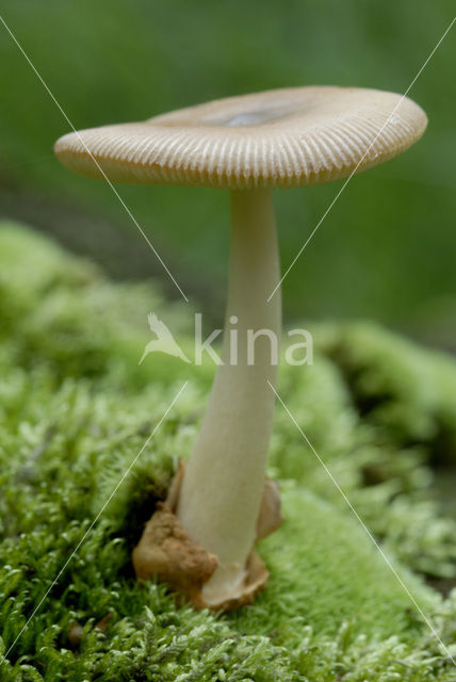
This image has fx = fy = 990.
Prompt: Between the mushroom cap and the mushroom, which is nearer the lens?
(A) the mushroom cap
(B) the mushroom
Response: A

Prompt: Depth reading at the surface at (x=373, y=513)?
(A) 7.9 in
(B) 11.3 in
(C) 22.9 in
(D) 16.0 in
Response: B

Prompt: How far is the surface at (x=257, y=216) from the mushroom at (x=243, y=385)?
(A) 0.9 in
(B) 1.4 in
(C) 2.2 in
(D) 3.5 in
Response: B

